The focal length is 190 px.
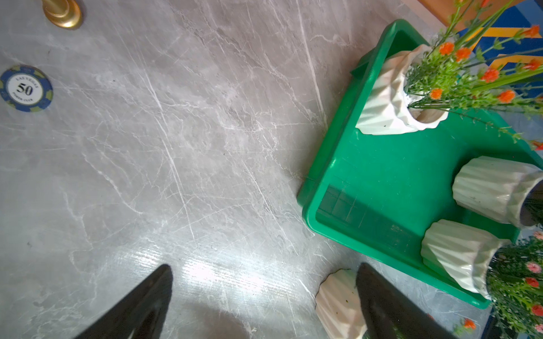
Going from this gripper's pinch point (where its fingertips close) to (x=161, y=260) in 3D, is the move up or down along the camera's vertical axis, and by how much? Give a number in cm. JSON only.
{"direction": "down", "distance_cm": 5.7}

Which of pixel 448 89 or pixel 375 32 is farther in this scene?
pixel 375 32

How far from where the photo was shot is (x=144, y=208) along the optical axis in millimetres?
223

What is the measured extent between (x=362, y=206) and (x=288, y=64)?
228 mm

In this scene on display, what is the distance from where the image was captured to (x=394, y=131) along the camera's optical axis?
0.24m

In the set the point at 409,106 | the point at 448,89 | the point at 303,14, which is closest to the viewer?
the point at 448,89

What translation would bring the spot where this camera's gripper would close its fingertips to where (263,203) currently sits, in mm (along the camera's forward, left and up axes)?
(164, 4, 3)

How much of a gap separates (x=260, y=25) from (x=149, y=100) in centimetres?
15.8

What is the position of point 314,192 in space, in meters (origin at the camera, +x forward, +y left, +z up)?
(0.210, -0.053, -0.027)

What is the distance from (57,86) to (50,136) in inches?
1.92

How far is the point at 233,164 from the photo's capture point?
24.4 cm

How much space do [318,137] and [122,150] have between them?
24.3 centimetres

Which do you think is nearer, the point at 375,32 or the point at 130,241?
the point at 130,241

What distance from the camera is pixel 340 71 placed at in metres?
0.27

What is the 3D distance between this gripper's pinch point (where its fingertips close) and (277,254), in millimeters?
190

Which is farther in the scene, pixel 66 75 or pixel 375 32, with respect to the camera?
pixel 375 32

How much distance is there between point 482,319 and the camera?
41.0 centimetres

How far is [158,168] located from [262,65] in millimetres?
173

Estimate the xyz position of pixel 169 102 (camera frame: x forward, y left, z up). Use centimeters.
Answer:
(21.9, 11.1, 6.9)

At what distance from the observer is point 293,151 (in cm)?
26.3

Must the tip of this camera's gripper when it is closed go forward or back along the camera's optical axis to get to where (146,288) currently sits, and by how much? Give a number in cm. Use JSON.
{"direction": "back", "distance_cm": 2.0}

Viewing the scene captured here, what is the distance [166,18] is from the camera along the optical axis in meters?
0.21

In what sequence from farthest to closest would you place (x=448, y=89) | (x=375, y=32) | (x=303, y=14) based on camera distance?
(x=375, y=32), (x=303, y=14), (x=448, y=89)

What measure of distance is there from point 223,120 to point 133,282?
212mm

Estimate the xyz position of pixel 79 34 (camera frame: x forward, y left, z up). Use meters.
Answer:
(0.193, 0.189, 0.126)

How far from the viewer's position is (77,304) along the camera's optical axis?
21.5cm

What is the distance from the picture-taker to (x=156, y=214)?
22.7 centimetres
